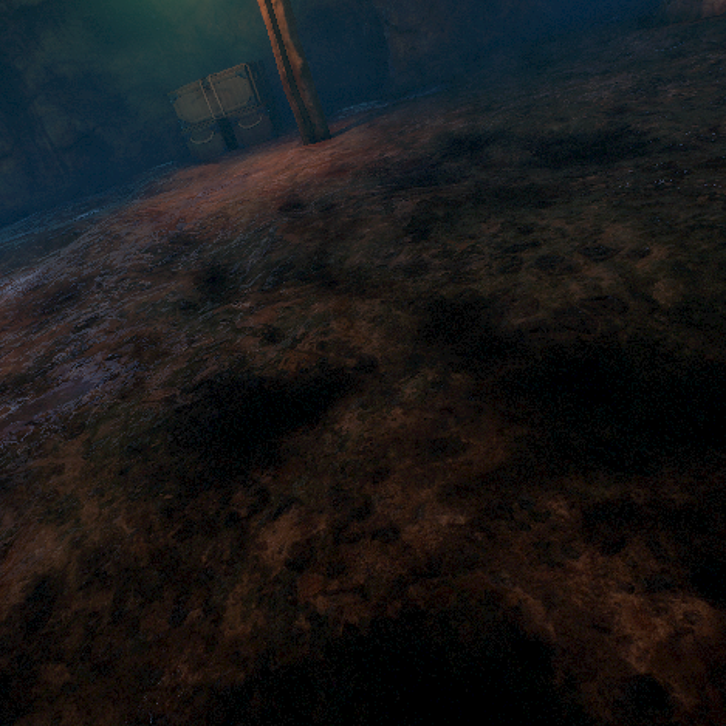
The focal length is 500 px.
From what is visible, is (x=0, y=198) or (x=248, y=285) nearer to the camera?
(x=248, y=285)

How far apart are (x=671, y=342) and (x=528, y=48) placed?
10174 millimetres

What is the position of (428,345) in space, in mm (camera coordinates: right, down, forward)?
(352, -107, 2779)

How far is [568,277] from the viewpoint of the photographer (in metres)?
2.81

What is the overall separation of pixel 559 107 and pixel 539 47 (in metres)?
5.28

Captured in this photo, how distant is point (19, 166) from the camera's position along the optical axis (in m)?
12.5

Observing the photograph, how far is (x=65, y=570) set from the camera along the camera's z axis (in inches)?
81.6

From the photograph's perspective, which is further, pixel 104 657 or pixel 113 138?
pixel 113 138

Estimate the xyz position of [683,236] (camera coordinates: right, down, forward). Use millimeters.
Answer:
(1764, -717, 2813)

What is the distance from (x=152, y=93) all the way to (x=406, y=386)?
51.3 ft

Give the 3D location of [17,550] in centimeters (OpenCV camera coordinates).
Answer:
(-157, 84, 223)

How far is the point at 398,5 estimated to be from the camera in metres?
10.6

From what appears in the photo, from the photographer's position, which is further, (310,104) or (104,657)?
(310,104)

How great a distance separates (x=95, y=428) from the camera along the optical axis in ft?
9.53

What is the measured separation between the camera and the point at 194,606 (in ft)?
5.97

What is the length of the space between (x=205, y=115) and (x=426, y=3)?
18.7 ft

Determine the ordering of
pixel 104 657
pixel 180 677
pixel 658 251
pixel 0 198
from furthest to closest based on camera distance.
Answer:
pixel 0 198 > pixel 658 251 > pixel 104 657 > pixel 180 677

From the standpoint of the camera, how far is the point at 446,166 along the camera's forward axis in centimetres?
563

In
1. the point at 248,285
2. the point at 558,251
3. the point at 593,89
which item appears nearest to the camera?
the point at 558,251

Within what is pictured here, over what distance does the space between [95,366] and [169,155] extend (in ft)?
40.1

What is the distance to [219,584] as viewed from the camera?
1852 mm

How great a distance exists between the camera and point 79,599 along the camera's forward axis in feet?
6.40

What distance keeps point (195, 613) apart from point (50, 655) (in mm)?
548
